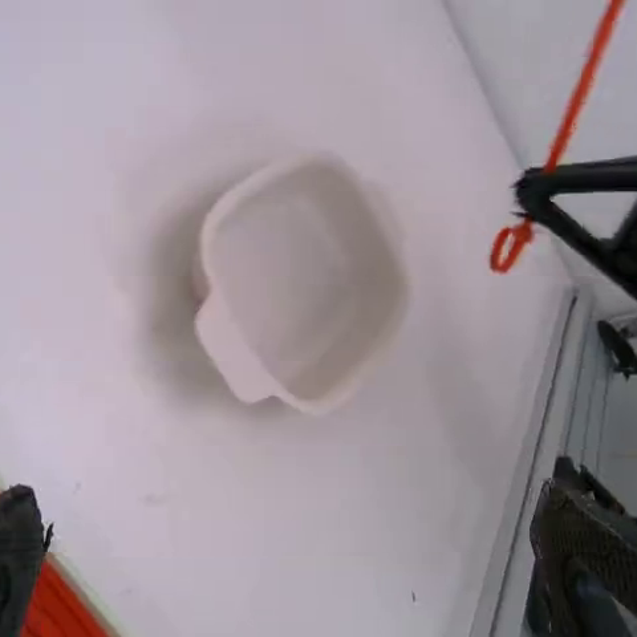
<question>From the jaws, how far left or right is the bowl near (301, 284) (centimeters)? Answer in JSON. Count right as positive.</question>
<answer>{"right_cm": 1.1}</answer>
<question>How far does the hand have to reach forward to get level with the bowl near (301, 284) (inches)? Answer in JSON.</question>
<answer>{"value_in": 11.3}</answer>
